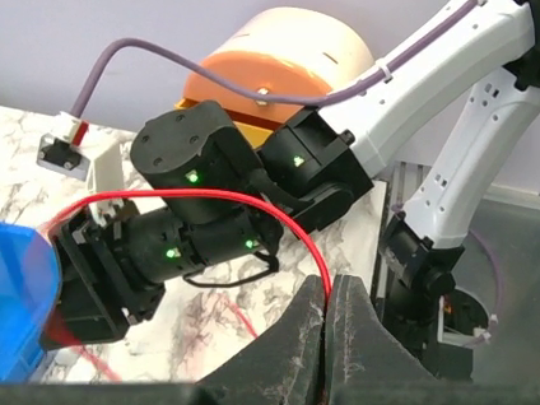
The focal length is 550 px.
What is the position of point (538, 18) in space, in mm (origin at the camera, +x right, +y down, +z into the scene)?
(209, -145, 406)

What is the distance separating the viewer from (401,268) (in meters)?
0.600

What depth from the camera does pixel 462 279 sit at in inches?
28.95

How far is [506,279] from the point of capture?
73.5 centimetres

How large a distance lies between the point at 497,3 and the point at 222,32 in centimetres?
51.5

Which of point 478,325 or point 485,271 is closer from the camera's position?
point 478,325

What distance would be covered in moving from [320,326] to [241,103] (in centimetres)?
60.4

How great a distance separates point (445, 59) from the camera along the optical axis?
41.2cm

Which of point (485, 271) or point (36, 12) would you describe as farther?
point (36, 12)

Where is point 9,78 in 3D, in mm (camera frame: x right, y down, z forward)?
(-432, -209, 1017)

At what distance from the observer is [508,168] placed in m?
0.865

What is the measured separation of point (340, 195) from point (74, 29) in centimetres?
66.5

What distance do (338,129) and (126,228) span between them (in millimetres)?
179

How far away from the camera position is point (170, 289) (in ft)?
2.323

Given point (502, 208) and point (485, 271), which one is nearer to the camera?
point (485, 271)

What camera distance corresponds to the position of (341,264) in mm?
752

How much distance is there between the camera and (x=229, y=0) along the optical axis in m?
0.818

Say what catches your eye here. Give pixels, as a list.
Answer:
- thin red wire (200, 194)
